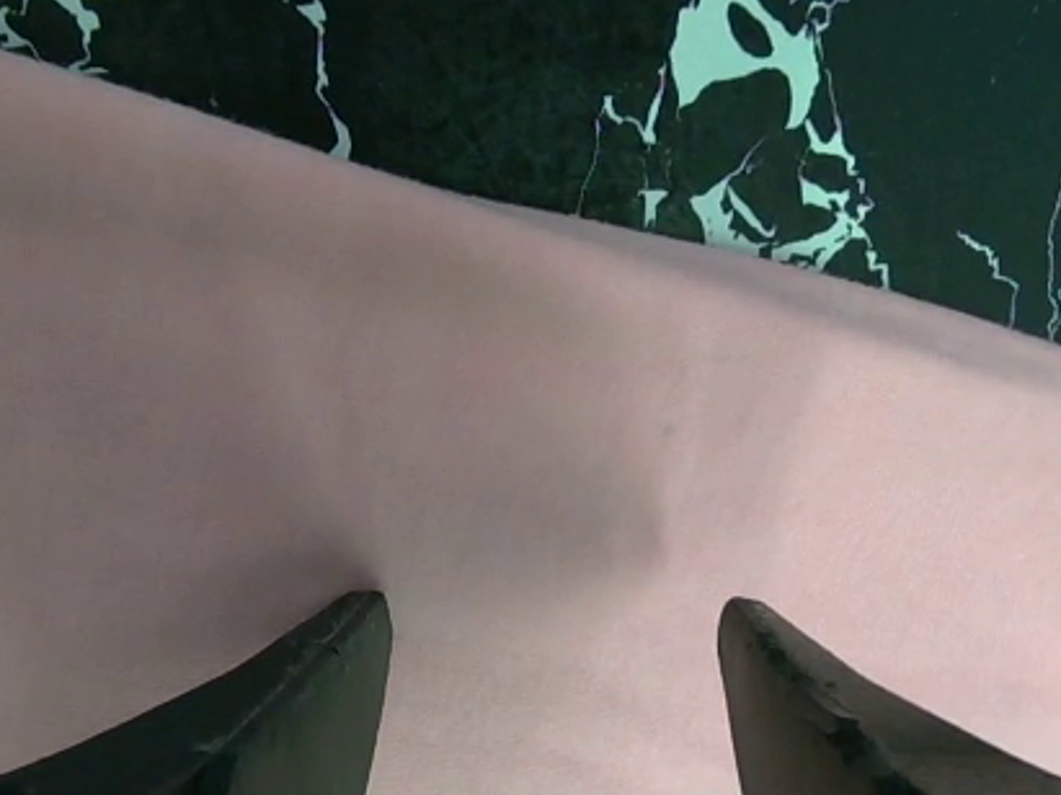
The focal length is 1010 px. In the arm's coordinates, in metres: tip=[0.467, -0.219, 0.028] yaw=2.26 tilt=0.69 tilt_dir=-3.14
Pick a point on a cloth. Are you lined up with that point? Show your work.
Cloth: pixel (109, 380)
Where the gripper would land if lowered straight down: (509, 591)
Offset right in the image: about -0.053 m
Offset up in the image: about 0.039 m
Image right, in the arm's axes = (cos(yaw), sin(yaw)) = (cos(2.26), sin(2.26)) = (-0.636, 0.772)
Image up, in the arm's axes = (-sin(yaw), cos(yaw)) = (-0.772, -0.636)
Move = offset right * image right + offset up * image up = -0.053 * (-0.636, 0.772) + 0.039 * (-0.772, -0.636) = (0.004, -0.066) m
New position = tip + move = (0.467, -0.219) + (0.004, -0.066) = (0.471, -0.285) m
Distance to move = sqrt(0.004^2 + (-0.066)^2) = 0.066 m
Lined up (within 0.02 m)? 0.066 >= 0.02, so no
